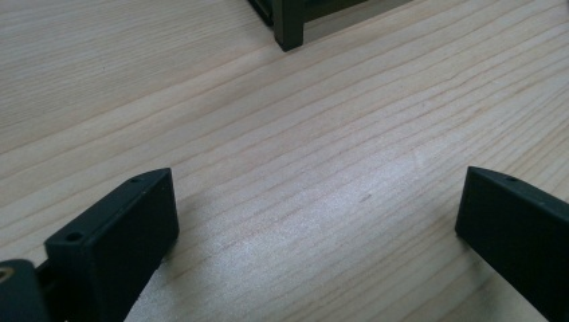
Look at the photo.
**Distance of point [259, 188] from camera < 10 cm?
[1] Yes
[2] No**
[1] Yes

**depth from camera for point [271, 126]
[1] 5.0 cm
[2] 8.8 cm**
[2] 8.8 cm

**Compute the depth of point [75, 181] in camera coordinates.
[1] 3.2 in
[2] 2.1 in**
[1] 3.2 in

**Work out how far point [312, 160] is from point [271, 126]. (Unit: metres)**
0.016 m.

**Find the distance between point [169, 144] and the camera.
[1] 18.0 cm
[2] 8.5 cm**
[2] 8.5 cm

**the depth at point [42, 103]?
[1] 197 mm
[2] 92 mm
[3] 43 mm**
[2] 92 mm

